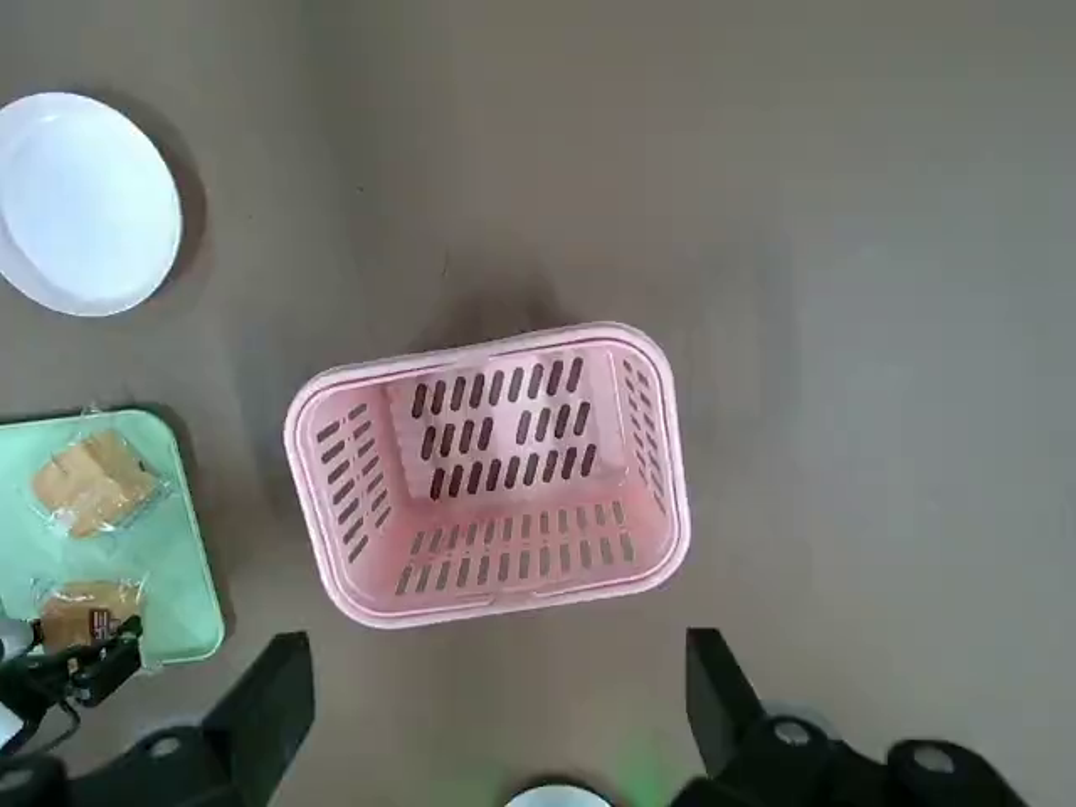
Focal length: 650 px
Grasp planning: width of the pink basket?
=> 27.4 cm
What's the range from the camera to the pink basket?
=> 62.4 cm
